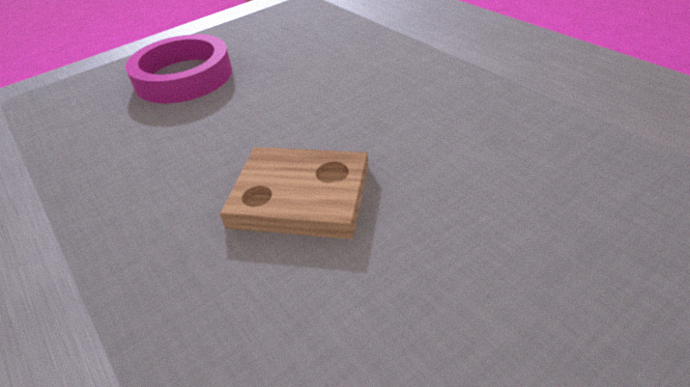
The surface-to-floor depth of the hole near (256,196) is 8 mm.
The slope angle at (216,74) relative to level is 90 deg.
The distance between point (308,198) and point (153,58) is 290 mm.
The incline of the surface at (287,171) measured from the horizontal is 0 deg.
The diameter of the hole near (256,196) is 21 mm.
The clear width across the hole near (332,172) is 24 mm.
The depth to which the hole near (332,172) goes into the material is 7 mm.
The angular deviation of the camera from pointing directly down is 47 deg.
